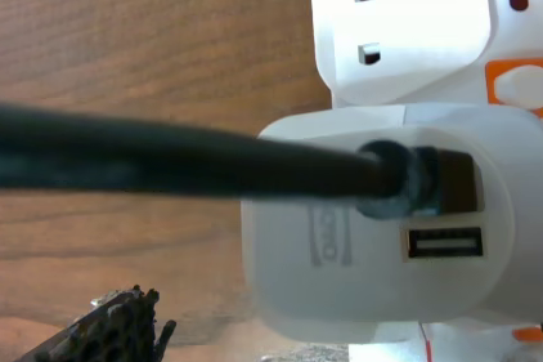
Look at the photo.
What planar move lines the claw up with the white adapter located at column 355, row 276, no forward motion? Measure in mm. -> The gripper is lined up with the white adapter located at column 355, row 276 once it moves 5 millimeters to the right and 17 millimeters up.
